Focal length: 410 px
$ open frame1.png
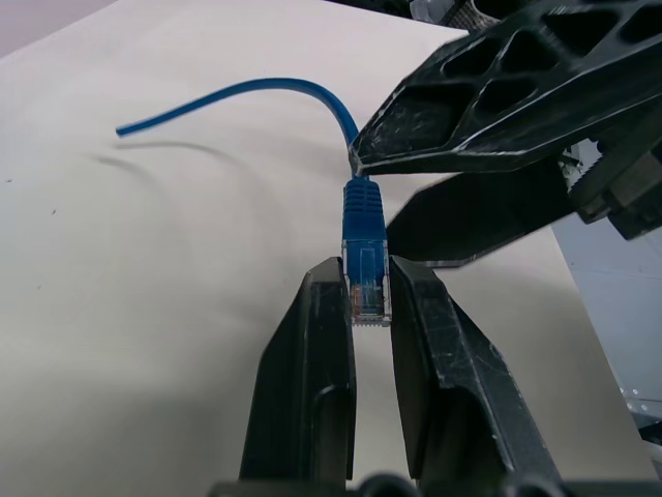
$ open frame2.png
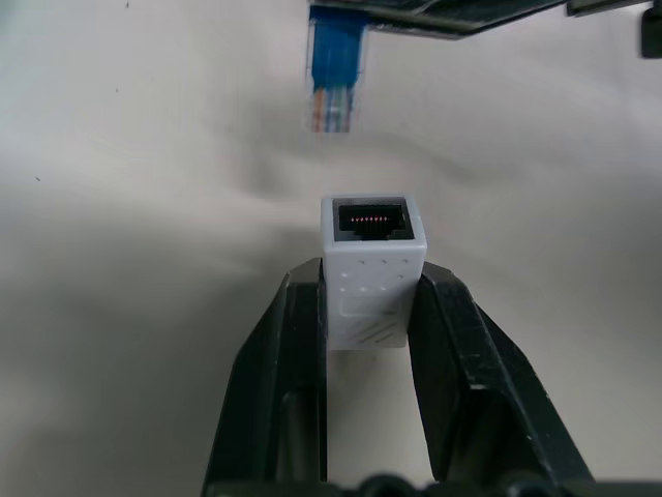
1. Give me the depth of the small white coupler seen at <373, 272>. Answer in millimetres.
83mm
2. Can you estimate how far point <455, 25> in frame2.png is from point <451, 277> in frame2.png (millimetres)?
49mm
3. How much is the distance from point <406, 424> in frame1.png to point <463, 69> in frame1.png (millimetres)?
72mm
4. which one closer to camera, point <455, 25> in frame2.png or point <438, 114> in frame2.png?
point <455, 25> in frame2.png
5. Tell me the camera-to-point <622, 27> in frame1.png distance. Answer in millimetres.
74mm
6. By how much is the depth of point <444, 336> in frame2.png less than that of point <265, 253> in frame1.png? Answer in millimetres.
126mm
